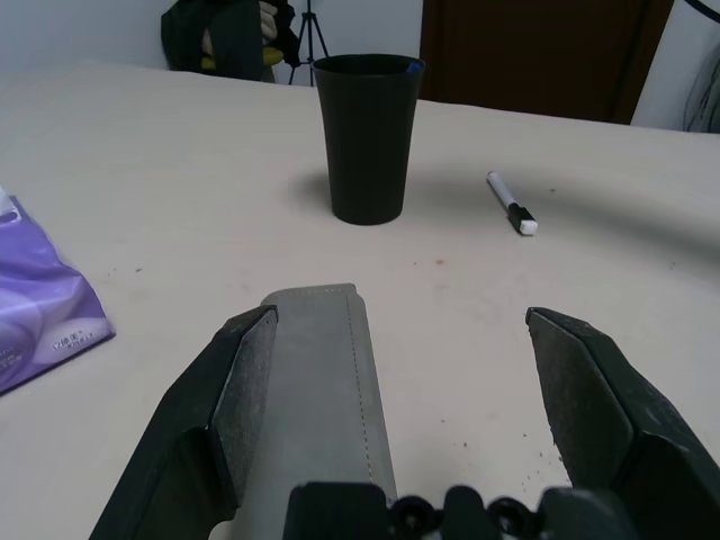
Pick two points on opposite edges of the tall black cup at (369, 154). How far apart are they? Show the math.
Real span ≈ 13.3 cm
Endpoints: (369, 54), (369, 224)
Apparent span = 224 − 54 = 170 px
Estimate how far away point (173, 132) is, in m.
0.548
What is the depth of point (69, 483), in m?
0.181
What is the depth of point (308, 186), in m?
0.417
